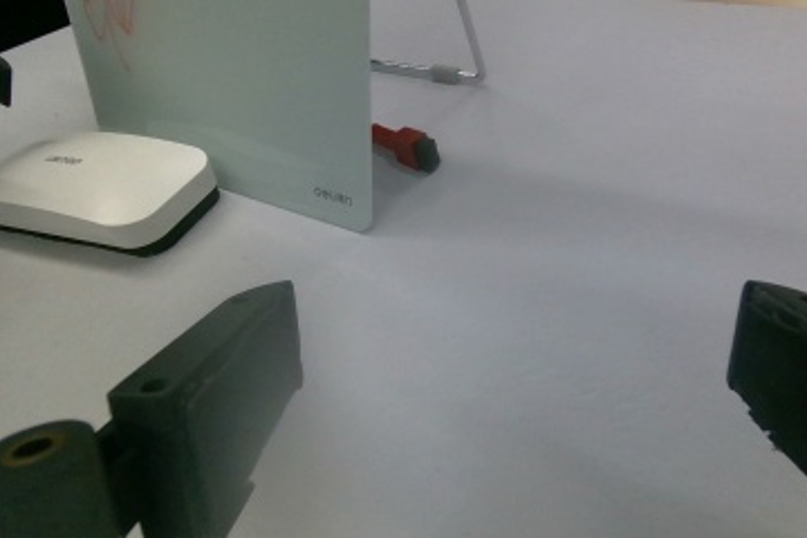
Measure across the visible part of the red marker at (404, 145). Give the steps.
Physical span ≈ 1.8 cm
Edges: (399, 162), (410, 128)
Span in the image = √((410 - 399)² + (162 - 128)²) = 36 px
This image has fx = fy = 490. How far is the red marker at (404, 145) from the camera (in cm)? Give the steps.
Distance = focal length · physical span / span in the image = 490 · 1.8 / 36 = 24.5 cm
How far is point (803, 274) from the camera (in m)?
0.18
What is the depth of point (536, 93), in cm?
29.3
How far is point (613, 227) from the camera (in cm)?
20.4
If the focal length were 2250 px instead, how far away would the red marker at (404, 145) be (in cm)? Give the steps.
Distance = focal length · physical span / span in the image = 2250 · 1.8 / 36 = 112.5 cm
